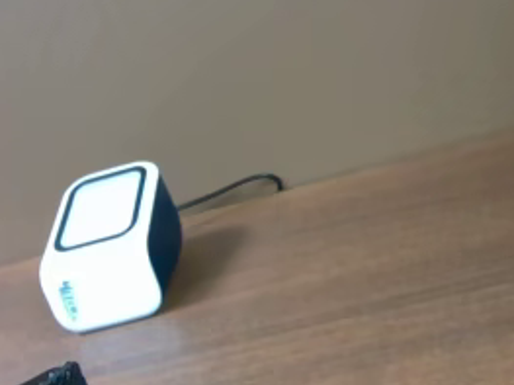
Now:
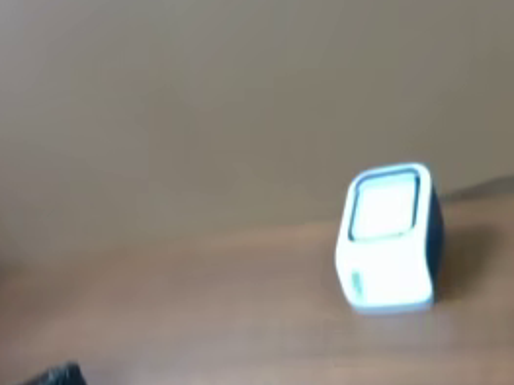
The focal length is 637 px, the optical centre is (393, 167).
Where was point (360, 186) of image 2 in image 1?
[75, 193]
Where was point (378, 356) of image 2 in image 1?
[89, 379]
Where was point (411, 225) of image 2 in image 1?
[131, 223]
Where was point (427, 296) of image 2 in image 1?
[155, 300]
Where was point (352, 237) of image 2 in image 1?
[61, 247]
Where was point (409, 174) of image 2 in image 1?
[133, 173]
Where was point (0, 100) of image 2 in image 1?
out of view
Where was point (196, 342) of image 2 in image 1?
out of view
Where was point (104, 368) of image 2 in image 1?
out of view
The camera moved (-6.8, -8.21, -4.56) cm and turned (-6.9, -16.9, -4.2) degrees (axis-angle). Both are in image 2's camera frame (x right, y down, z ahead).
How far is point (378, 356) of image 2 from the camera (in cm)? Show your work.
Match in image 1: (89, 379)
Lens distortion: small
Corrected for the turn = (89, 379) rotated by (6.9, 16.9, 4.2) degrees = (292, 268)
Disparity in y = 268 - 356 = -88 px
Pixels from centre = 268 - 167 = 101 px
Depth = (focal length * move down - pixels from centre * move ahead) / disparity = (637 * (-8.21) - 101 * (-4.56)) / (-88) = (-5229.77 - (-460.56)) / (-88) = -4769.21 / (-88) = 54.2 cm
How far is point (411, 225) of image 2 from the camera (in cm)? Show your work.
Match in image 1: (131, 223)
Lens distortion: small
Corrected for the turn = (131, 223) rotated by (6.9, 16.9, 4.2) degrees = (332, 133)
Disparity in y = 133 - 225 = -92 px
Pixels from centre = 133 - 167 = -34 px
Depth = (focal length * move down - pixels from centre * move ahead) / disparity = (637 * (-8.21) - (-34) * (-4.56)) / (-92) = (-5229.77 - 155.04) / (-92) = -5384.81 / (-92) = 58.5 cm
